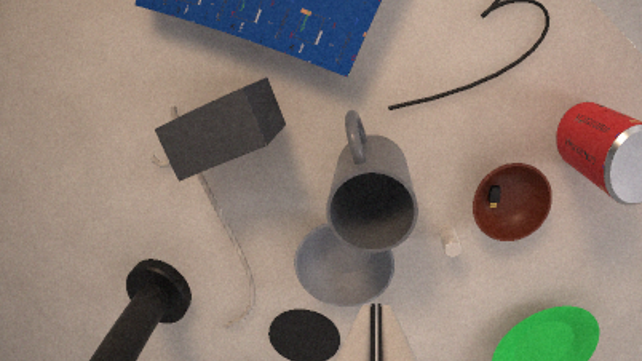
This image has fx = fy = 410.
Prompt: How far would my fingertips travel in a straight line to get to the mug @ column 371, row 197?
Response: 256 mm

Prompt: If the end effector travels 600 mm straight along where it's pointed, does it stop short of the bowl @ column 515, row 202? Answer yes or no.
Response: no

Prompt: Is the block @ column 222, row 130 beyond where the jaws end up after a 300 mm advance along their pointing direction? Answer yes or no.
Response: no

